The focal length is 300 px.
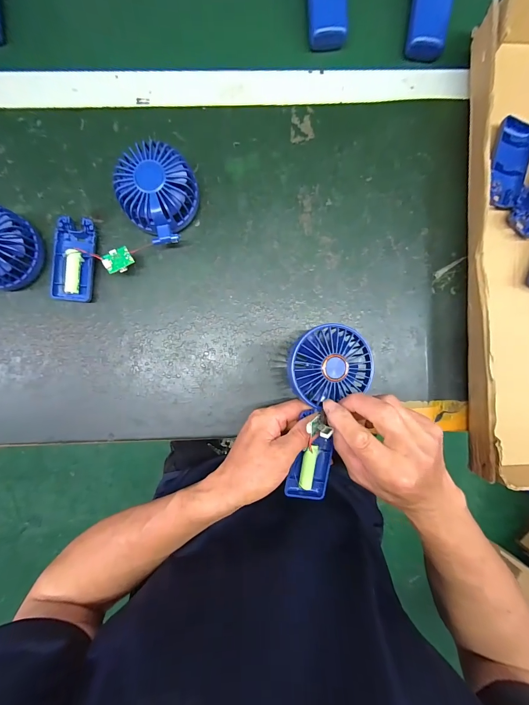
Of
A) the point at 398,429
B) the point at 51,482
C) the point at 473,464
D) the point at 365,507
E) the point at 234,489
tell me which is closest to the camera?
the point at 398,429

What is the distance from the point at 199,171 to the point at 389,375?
13.19 inches

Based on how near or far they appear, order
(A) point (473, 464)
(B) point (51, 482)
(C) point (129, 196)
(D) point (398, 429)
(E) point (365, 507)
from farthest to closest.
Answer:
(B) point (51, 482)
(E) point (365, 507)
(A) point (473, 464)
(C) point (129, 196)
(D) point (398, 429)

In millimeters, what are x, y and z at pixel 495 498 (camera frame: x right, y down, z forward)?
(893, 571, 1157)

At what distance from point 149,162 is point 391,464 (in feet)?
1.237

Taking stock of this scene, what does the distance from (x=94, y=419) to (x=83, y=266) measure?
180 mm

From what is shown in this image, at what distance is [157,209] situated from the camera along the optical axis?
1.064 ft

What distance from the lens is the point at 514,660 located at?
0.280m

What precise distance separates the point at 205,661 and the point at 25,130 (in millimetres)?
551

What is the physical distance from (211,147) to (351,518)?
1.646 ft

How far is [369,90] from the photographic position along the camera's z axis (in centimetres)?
38.9

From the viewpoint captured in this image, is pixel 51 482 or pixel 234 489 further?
pixel 51 482

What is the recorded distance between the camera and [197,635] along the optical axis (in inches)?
7.71

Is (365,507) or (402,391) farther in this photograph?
(365,507)

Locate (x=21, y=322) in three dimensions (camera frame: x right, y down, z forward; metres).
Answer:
(-0.292, -0.035, 0.354)

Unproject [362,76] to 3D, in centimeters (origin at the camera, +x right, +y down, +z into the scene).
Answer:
(11.8, -33.2, 39.3)

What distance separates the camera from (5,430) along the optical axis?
345 mm

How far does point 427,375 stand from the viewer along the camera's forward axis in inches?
14.59

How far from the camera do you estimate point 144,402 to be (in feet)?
1.175

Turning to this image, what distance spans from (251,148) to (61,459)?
116.1 centimetres

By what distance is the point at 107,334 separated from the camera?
355 millimetres

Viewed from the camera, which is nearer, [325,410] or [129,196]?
[325,410]

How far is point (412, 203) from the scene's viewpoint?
0.380 metres
